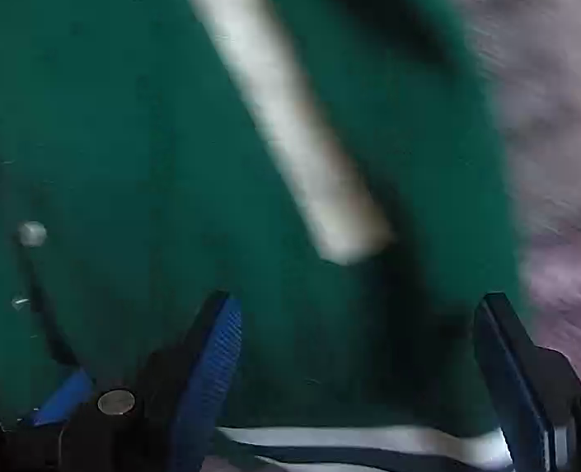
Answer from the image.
range the point at x=379, y=123 to the point at x=299, y=198 (millimeters): 39
the point at x=174, y=91 vs the point at x=444, y=81 nearer camera: point at x=444, y=81
the point at x=496, y=51 z distance from camera (millimeters): 155
the point at x=379, y=123 distance from lens (millimeters): 158
range to the point at x=299, y=198 (millimeters): 179
measured depth of the point at x=253, y=103 (millimeters): 176
the point at x=264, y=86 depth (from camera) (millimeters): 172
